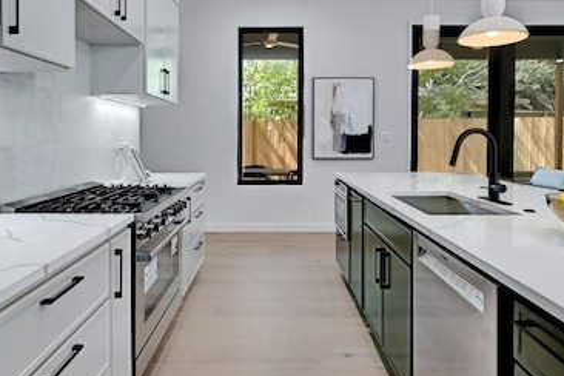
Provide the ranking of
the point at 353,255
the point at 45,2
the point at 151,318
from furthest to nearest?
the point at 353,255 → the point at 151,318 → the point at 45,2

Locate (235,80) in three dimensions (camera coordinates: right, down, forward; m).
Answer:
(-0.61, -1.37, 5.38)

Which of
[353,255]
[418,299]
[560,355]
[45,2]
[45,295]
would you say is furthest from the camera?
[353,255]

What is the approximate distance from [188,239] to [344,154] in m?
2.98

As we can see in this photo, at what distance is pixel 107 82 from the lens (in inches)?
107

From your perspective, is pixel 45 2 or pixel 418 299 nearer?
pixel 45 2

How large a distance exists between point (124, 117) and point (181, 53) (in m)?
2.21

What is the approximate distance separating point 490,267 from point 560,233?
0.54 meters

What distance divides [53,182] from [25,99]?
488 mm

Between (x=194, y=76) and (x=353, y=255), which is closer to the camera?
(x=353, y=255)

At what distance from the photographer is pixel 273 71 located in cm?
554

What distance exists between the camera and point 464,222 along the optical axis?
1.75 m

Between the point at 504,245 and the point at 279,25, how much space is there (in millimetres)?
4609

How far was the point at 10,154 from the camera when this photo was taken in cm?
193

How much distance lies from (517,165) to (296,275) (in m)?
3.70

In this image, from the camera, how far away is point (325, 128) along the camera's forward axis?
18.2 feet

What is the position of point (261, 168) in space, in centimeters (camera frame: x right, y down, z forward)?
(-29, -27, 569)

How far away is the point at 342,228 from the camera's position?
3.66 metres

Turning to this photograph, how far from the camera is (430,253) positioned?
169 centimetres

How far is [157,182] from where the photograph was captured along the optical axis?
3185 millimetres

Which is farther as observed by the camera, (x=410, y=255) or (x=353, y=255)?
(x=353, y=255)

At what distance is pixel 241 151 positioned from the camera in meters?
5.56

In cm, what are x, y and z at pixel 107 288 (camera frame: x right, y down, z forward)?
(-65, 36, 162)
